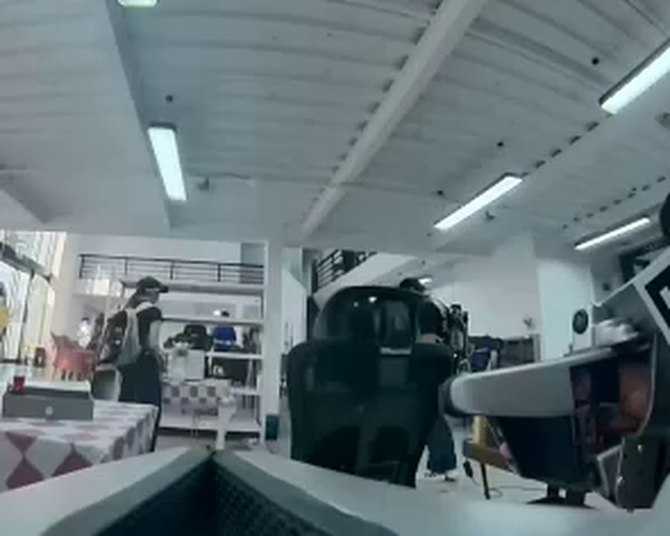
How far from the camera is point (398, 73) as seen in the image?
240.3 cm

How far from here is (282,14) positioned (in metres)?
1.81

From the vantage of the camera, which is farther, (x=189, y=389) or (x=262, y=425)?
(x=262, y=425)

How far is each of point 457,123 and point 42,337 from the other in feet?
18.74

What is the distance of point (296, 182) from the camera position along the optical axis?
3.79 meters

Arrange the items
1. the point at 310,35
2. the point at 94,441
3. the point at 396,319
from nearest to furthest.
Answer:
the point at 94,441, the point at 396,319, the point at 310,35

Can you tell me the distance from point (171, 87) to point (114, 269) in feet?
9.81

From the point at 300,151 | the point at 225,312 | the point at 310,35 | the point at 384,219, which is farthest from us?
the point at 384,219

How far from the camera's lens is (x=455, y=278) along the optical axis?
6016mm

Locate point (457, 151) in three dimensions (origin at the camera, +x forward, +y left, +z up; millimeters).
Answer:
(3418, -1240, 1129)

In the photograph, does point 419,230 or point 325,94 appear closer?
point 325,94

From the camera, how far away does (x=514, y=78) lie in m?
2.48

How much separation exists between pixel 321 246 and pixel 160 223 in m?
2.34

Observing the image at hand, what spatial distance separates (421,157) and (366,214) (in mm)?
1396

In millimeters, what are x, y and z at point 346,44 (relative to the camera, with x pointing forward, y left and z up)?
(2114, -150, 1472)

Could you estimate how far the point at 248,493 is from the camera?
77 mm

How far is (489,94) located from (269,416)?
403.4cm

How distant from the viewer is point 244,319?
4325mm

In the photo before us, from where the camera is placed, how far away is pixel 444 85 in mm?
2550

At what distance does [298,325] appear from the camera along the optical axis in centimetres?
523.8

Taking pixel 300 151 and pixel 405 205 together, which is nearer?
pixel 300 151

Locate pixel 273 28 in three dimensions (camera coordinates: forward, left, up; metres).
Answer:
(1.903, 0.296, 1.512)

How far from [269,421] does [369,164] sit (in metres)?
3.18
